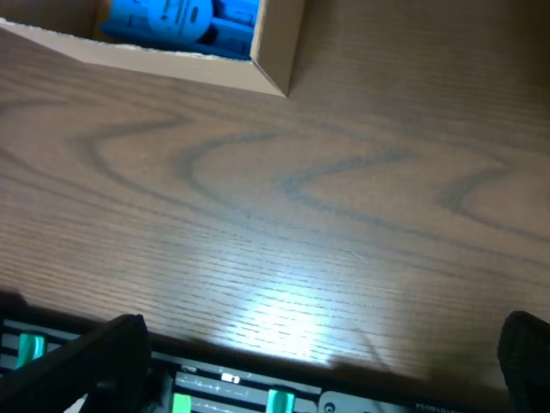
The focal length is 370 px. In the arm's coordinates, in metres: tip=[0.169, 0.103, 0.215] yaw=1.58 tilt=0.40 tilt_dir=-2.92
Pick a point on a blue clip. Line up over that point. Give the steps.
Blue clip: pixel (201, 26)
Where the gripper would land: (346, 236)
Offset right in the image ≈ -0.115 m
Offset up in the image ≈ 0.169 m
Image right, in the arm's axes = (cos(yaw), sin(yaw)) = (cos(1.58), sin(1.58)) = (-0.009, 1.000)
Image up, in the arm's axes = (-sin(yaw), cos(yaw)) = (-1.000, -0.009)
Move = offset right * image right + offset up * image up = -0.115 * (-0.009, 1.000) + 0.169 * (-1.000, -0.009) = (-0.168, -0.117) m
Goal = tip + move = (0.169, 0.103) + (-0.168, -0.117) = (0.001, -0.014) m
Length of the move = sqrt((-0.168)^2 + (-0.117)^2) = 0.205 m
Lined up to begin with (within 0.02 m)? 0.205 >= 0.02, so no
